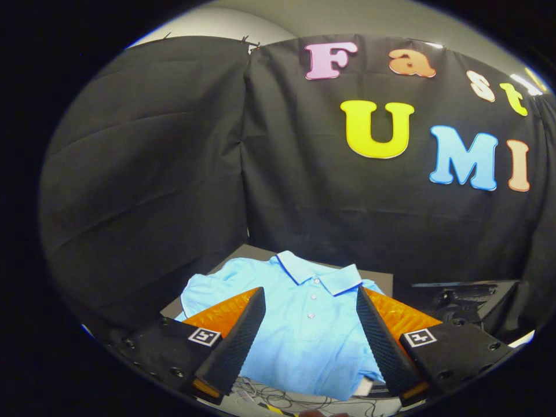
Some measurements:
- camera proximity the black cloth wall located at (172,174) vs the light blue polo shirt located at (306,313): light blue polo shirt
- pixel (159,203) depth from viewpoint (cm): 68
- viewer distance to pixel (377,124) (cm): 69
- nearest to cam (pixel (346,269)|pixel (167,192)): pixel (346,269)
